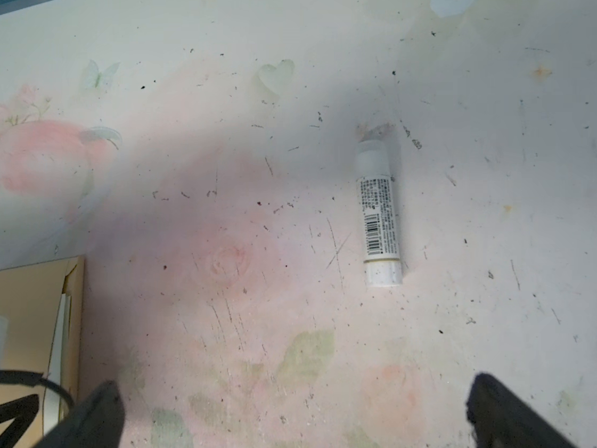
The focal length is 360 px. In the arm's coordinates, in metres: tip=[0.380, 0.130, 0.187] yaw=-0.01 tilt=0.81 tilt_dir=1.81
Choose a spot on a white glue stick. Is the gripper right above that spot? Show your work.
White glue stick: at (384, 272)
Going straight down, the gripper lands at: (352, 345)
Offset right in the picture: about 0.027 m
Offset up in the picture: about 0.044 m
Picture right, in the arm's axes = (cos(yaw), sin(yaw)) = (cos(-0.01), sin(-0.01)) = (1.000, -0.010)
Picture up, in the arm's axes = (-sin(yaw), cos(yaw)) = (0.010, 1.000)
Move = offset right * picture right + offset up * picture up = 0.027 * (1.000, -0.010) + 0.044 * (0.010, 1.000) = (0.027, 0.044) m
Goal = tip + move = (0.380, 0.130) + (0.027, 0.044) = (0.407, 0.174) m
Length of the move = sqrt(0.027^2 + 0.044^2) = 0.052 m
Lined up (within 0.02 m)? 0.052 >= 0.02, so no
